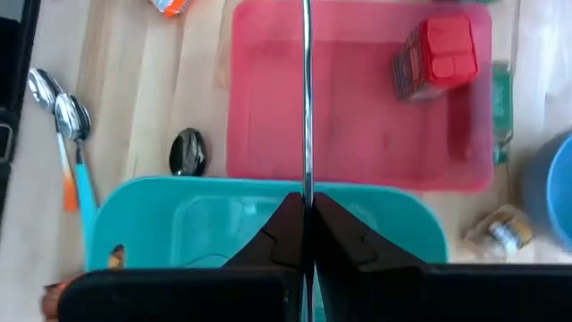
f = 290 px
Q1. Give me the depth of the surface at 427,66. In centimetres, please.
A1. Roughly 26.6 cm.

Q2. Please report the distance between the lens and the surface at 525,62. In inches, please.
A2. Its depth is about 13.5 in.

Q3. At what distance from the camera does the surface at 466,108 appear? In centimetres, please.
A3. Looks like 30.7 cm.

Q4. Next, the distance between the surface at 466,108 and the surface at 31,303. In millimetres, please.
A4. Approximately 544 mm.

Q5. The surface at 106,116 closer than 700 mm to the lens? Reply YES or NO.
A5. YES

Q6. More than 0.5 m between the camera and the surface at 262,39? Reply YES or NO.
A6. NO

